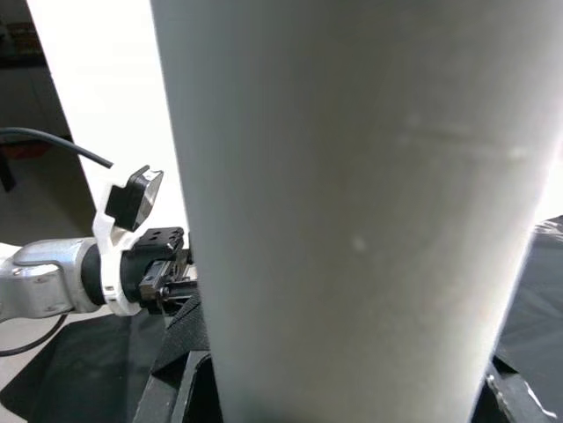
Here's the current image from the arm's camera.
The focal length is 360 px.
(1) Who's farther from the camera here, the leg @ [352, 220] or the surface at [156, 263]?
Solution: The surface at [156, 263].
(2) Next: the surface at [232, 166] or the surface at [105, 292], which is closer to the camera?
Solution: The surface at [232, 166].
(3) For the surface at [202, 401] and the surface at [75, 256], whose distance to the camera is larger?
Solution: The surface at [75, 256].
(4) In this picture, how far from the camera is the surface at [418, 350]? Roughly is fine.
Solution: 5 cm.
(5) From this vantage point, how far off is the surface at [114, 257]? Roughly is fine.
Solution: 26 cm.
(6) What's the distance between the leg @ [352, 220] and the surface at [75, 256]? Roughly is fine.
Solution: 27 cm.
